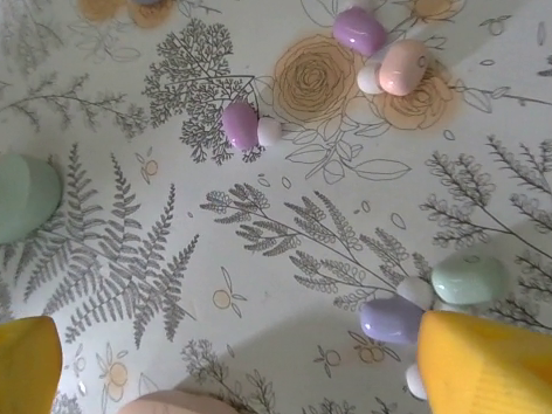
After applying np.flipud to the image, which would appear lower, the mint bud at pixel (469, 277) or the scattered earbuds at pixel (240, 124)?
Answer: the scattered earbuds
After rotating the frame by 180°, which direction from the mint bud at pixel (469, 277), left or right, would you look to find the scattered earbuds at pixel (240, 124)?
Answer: right
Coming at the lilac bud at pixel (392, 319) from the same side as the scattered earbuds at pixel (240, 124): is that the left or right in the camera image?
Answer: left
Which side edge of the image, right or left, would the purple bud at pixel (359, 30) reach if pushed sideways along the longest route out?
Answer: left
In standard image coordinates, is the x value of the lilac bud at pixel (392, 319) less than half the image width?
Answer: no
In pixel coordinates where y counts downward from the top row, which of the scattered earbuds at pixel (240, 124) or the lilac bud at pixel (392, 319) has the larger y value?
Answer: the lilac bud
